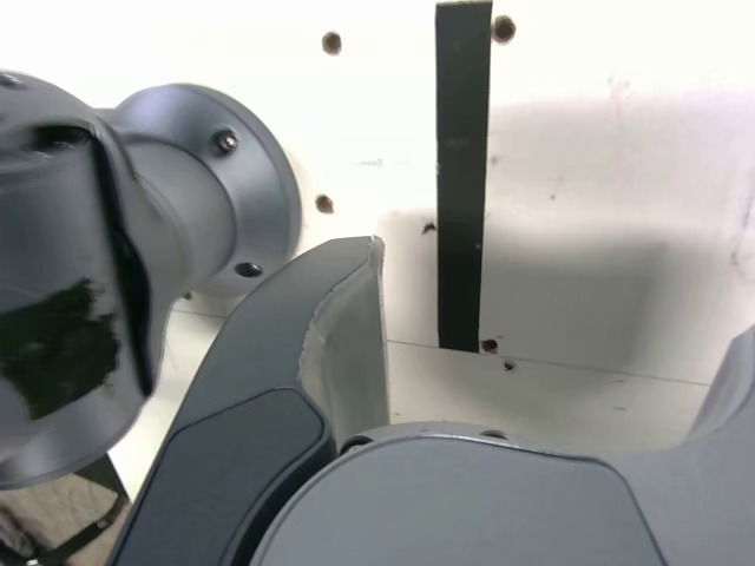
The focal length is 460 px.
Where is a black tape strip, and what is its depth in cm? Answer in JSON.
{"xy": [463, 24], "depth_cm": 16.2}
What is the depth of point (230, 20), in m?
0.185
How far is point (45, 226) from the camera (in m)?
0.123
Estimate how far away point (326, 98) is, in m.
0.188
